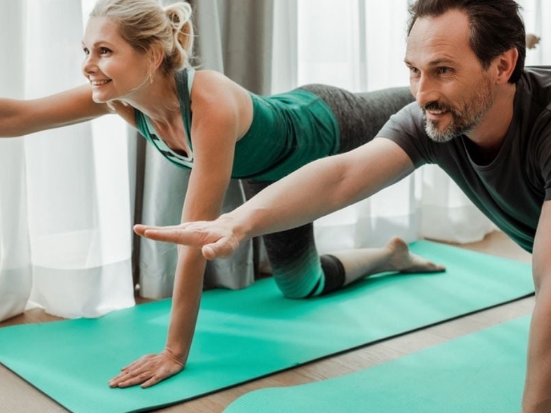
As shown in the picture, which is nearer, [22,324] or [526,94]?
[526,94]

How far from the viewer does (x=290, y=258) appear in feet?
8.06

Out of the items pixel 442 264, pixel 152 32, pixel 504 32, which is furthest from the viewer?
pixel 442 264

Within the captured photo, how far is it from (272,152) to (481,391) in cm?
87

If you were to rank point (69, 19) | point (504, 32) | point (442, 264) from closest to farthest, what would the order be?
point (504, 32), point (69, 19), point (442, 264)

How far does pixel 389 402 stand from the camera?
181 cm

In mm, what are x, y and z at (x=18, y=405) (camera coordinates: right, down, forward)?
(-605, 468, 1801)

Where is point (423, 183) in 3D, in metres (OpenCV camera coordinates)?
(0.69, -0.11, 3.62)

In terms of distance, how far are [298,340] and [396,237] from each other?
0.76 metres

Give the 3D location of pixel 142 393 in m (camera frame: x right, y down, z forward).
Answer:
(-0.32, 0.45, 1.85)

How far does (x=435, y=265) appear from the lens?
9.66ft

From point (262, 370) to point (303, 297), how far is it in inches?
25.0

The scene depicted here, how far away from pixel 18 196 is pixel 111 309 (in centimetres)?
47

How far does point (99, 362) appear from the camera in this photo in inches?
80.6

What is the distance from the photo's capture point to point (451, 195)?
11.8 feet

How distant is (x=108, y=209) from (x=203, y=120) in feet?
2.36

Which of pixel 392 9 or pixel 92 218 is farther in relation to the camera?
pixel 392 9

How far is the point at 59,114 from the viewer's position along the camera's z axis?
206 cm

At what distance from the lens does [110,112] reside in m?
2.19

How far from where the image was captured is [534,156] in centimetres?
156

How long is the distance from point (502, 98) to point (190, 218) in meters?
0.80

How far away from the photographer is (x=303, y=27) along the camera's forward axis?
121 inches
